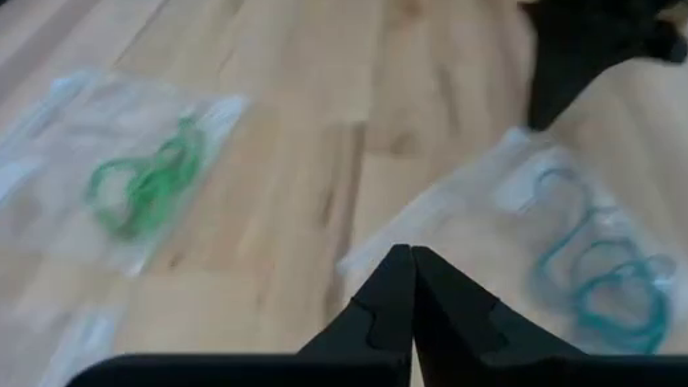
### What depth would a depth sensor at the camera report for pixel (94,11)?
A) 94 cm
B) 140 cm
C) 63 cm
D) 43 cm
D)

### What depth would a depth sensor at the camera report for pixel (439,286)?
A) 2 cm
B) 4 cm
C) 14 cm
D) 8 cm
D)

### What depth would a depth sensor at the camera report for pixel (607,93)?
A) 37 cm
B) 68 cm
C) 124 cm
A)

### What depth would a depth sensor at the camera report for pixel (284,174)?
A) 30 cm
B) 48 cm
C) 74 cm
A)

